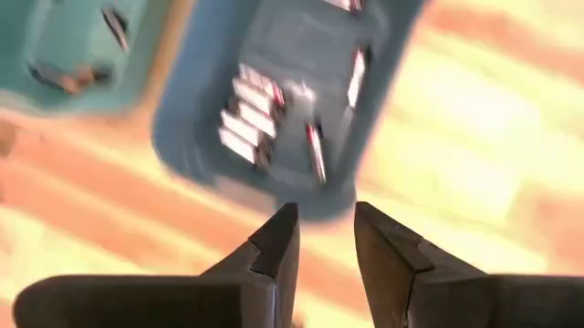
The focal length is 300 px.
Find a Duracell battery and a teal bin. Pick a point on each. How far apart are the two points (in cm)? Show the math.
Duracell battery: pixel (313, 127), depth ~ 25.6 cm
Teal bin: pixel (57, 36), depth ~ 27.3 cm
Gap across the image ~ 25.2 cm
Depth gap = 27.3 - 25.6 = 1.7 cm
Distance = sqrt(gap across the image**2 + depth gap**2) = sqrt(25.2**2 + 1.7**2) = 25.3 cm
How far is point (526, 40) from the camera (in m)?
0.25
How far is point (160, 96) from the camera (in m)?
0.27
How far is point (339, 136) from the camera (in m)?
0.26
